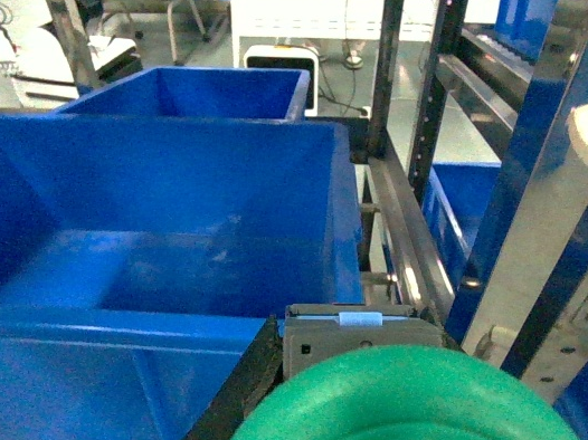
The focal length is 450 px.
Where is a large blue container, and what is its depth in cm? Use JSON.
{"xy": [183, 92], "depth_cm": 102.2}
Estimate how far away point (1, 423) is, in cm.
33.6
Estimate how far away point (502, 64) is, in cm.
68.1
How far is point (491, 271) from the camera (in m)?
0.282
